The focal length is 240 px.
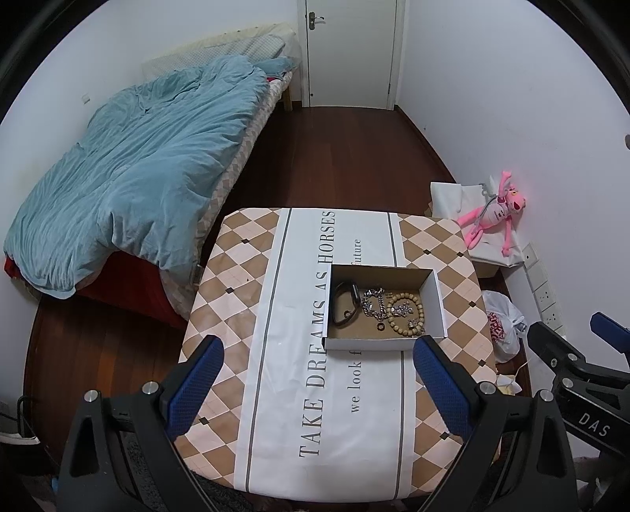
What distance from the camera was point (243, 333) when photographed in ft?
1.255

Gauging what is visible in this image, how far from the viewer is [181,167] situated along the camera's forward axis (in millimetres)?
446

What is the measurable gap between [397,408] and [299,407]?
0.150 m

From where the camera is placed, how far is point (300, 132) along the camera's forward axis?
65.90 inches

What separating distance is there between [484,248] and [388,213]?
55.2cm

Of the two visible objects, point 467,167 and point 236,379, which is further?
point 467,167

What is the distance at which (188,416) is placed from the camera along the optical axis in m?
0.069

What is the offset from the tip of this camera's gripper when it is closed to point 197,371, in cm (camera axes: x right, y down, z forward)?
(-4.8, 0.7, -4.8)

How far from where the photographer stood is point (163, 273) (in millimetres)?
466

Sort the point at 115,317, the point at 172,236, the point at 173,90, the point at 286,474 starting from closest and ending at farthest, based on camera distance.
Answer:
the point at 286,474, the point at 172,236, the point at 115,317, the point at 173,90

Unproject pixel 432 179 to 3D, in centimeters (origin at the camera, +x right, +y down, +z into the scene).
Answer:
(73.3, -56.2, 133.8)

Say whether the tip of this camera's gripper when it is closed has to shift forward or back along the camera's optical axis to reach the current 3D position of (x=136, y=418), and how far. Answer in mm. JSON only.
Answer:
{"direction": "back", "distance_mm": 81}

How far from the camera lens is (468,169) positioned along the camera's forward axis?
1043 millimetres

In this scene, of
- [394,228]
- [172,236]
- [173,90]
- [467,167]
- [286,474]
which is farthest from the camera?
[173,90]

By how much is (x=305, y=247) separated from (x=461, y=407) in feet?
1.416

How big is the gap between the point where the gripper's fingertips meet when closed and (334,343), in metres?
0.215

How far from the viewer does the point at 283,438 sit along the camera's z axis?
289 millimetres

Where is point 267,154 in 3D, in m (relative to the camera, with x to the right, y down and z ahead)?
(-0.331, -0.760, 1.480)

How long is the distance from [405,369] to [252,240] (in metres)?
0.384

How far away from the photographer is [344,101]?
6.477 ft

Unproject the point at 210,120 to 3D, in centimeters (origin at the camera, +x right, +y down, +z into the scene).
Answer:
(-34.7, -48.1, 62.8)

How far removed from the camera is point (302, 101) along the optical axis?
1.984 meters

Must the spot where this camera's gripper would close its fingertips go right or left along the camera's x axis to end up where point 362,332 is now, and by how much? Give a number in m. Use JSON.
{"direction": "right", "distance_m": 0.074}

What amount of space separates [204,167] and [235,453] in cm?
59.9

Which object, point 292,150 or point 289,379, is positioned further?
point 292,150

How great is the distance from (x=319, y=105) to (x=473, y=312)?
2.381m

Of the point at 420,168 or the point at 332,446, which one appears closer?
the point at 332,446
